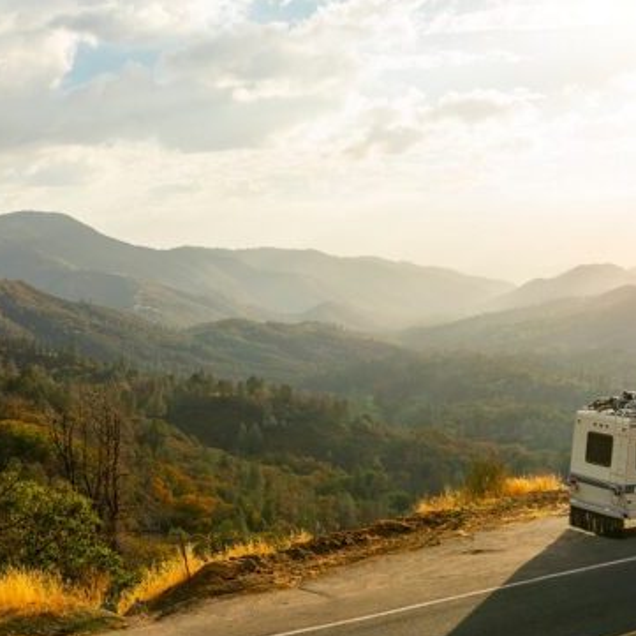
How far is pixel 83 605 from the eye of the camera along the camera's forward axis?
15.6m

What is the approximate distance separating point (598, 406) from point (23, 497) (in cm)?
2276

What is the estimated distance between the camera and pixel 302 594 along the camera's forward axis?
16706mm

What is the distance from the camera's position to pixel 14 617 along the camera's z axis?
14538 mm

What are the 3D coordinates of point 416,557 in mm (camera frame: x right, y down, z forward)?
(2274, 5489, 19538)

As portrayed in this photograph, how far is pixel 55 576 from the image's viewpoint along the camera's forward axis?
709 inches

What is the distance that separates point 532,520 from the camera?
2330cm

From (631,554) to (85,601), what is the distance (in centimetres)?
1168

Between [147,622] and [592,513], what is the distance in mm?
11470

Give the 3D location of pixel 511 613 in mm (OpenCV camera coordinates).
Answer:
(3475, 5327, 15129)

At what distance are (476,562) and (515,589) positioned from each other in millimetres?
2222

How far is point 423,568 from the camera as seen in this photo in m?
18.5

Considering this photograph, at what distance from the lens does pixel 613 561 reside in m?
18.6

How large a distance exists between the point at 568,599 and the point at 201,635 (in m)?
6.75

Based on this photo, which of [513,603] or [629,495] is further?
[629,495]

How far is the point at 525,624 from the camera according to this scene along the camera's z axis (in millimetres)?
14546

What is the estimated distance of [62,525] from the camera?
120 ft

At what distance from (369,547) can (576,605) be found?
5.86 metres

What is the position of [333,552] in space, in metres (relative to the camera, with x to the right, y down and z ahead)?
(0.41, 5.33, 19.60)
